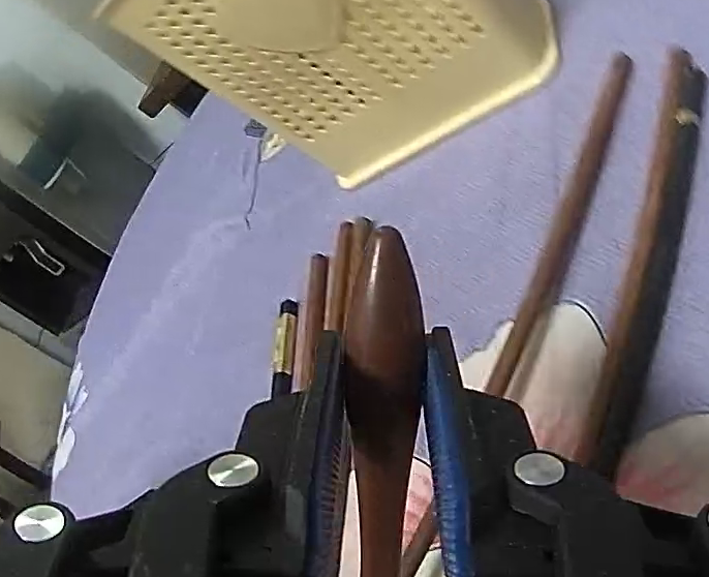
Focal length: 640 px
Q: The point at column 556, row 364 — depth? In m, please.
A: The depth is 0.184m.
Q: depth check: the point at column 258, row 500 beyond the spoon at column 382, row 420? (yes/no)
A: No
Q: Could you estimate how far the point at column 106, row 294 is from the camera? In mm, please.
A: Approximately 553mm.
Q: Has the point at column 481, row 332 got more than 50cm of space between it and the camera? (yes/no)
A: No
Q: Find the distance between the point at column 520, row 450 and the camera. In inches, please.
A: Maybe 3.6in.
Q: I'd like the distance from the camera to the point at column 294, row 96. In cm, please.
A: 27.3cm from the camera.
